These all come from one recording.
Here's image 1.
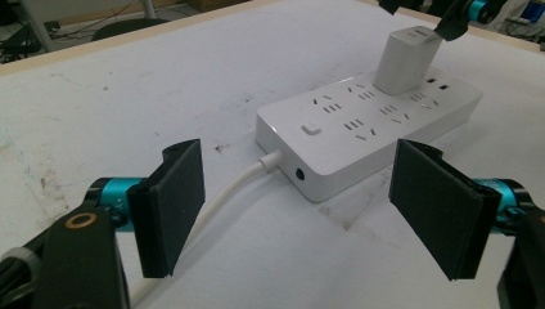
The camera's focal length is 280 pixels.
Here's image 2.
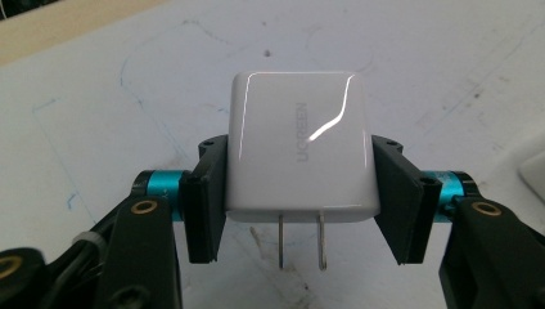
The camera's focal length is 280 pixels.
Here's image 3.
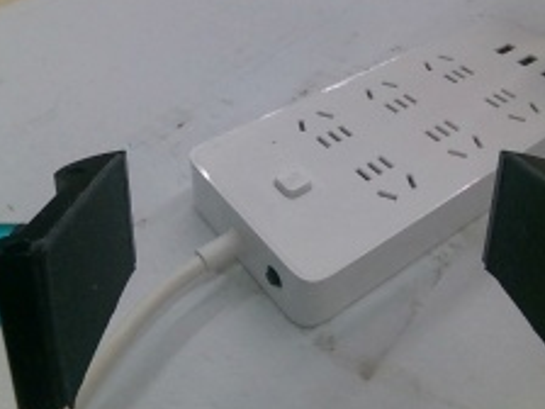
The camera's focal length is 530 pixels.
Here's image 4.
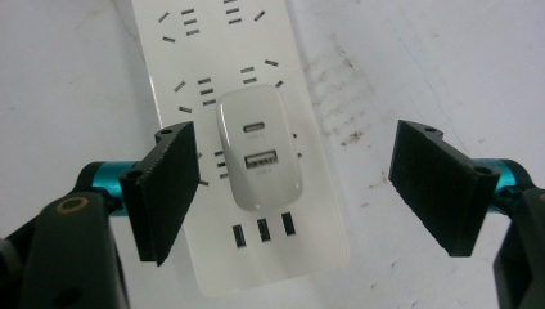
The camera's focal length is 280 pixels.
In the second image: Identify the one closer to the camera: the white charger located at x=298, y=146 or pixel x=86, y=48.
The white charger located at x=298, y=146 is closest.
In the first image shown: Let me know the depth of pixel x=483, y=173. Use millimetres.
Roughly 233 millimeters.
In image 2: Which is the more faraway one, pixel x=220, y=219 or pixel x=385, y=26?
Pixel x=385, y=26 lies farther out.
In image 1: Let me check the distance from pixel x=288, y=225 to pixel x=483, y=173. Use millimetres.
Just about 177 millimeters.
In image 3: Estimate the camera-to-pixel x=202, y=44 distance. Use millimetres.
Roughly 345 millimeters from the viewpoint.
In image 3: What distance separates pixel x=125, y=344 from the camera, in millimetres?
Looks like 192 millimeters.
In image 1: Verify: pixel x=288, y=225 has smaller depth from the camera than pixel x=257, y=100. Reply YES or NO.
YES
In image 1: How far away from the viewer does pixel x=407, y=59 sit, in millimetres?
Estimated at 234 millimeters.
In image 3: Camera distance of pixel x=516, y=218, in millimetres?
Somewhere near 101 millimeters.
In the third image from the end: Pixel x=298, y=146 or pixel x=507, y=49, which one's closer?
Pixel x=298, y=146 is nearer.
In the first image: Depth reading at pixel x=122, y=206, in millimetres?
Pixel x=122, y=206 sits about 77 millimeters away.
